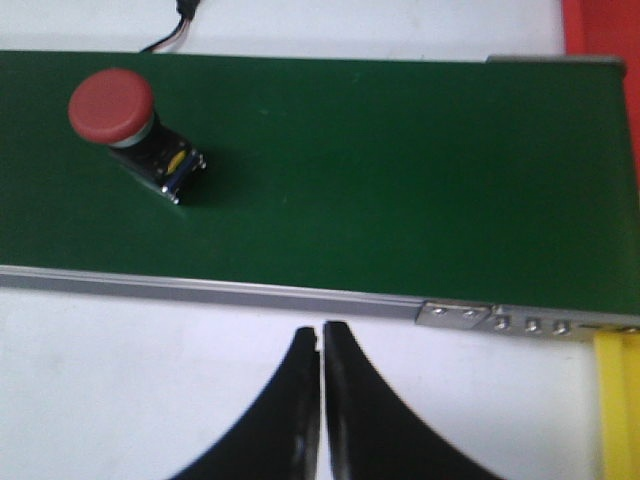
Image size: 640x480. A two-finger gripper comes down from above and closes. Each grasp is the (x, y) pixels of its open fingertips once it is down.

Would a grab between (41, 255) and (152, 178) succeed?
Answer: No

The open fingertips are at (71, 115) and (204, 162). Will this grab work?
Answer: Yes

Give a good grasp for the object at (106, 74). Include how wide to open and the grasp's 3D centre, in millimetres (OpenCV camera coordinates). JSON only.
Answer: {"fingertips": [[86, 174], [186, 100]], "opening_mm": 60, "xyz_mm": [-87, -45, 241]}

